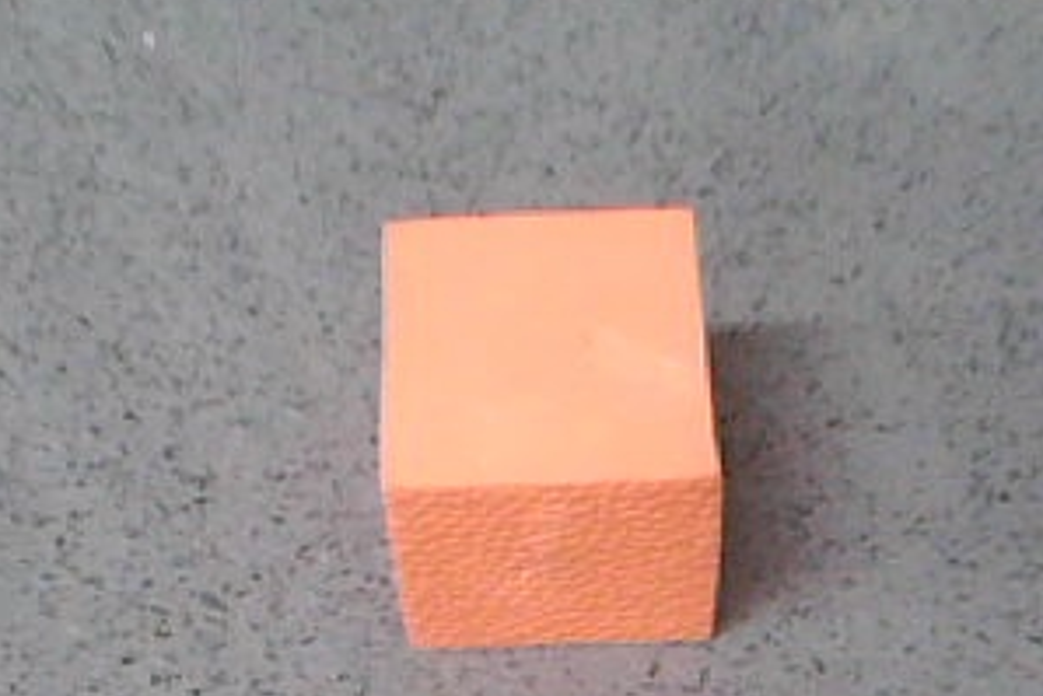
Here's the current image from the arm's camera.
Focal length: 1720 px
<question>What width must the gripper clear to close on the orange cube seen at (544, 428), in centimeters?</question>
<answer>Side to side, the width of the orange cube seen at (544, 428) is about 5.8 cm.</answer>
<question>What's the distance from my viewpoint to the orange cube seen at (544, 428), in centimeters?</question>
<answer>The distance from the camera to the orange cube seen at (544, 428) is 29.8 cm.</answer>
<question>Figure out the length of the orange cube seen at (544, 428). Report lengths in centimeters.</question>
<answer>Measured end to end, the orange cube seen at (544, 428) is approximately 8.3 cm.</answer>
